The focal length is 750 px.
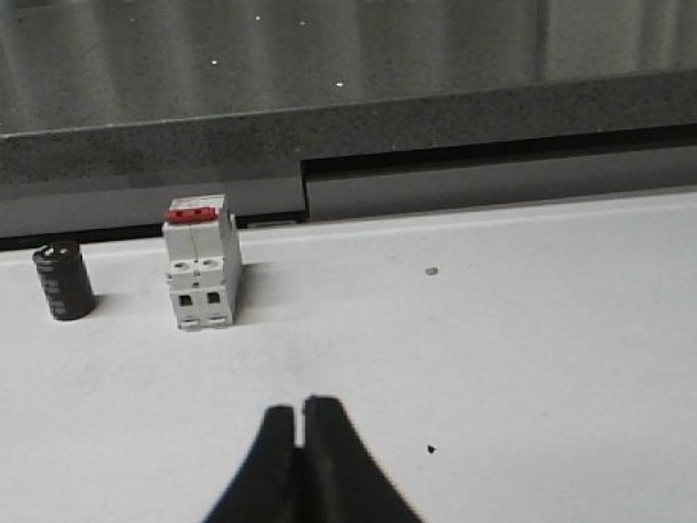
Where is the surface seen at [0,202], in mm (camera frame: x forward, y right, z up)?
(573, -272, 46)

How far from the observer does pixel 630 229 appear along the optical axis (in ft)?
1.751

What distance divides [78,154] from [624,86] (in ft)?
1.269

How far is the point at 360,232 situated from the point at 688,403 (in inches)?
10.12

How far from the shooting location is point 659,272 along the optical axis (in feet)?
1.590

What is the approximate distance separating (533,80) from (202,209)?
0.828 feet

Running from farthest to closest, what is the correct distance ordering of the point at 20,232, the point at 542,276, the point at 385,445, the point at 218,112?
1. the point at 20,232
2. the point at 218,112
3. the point at 542,276
4. the point at 385,445

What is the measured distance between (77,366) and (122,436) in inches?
3.05

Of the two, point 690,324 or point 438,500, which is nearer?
point 438,500

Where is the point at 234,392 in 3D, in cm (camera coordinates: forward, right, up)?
(41.0, -6.3, -7.2)

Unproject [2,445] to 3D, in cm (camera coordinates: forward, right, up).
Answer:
(38.5, -18.1, -9.7)

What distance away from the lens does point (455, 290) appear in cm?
48.3

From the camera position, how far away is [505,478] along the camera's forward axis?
34.3cm

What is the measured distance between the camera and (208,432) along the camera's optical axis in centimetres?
38.3

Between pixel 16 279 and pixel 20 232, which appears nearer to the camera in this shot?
pixel 16 279

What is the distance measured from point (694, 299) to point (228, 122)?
320mm

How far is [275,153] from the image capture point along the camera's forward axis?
545 mm

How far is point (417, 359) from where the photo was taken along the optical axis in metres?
0.424

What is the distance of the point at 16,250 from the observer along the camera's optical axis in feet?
1.915

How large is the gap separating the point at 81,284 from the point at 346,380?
19.4cm

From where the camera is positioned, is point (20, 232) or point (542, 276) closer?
point (542, 276)

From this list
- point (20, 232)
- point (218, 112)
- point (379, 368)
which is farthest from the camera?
point (20, 232)

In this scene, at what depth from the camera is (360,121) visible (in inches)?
21.04
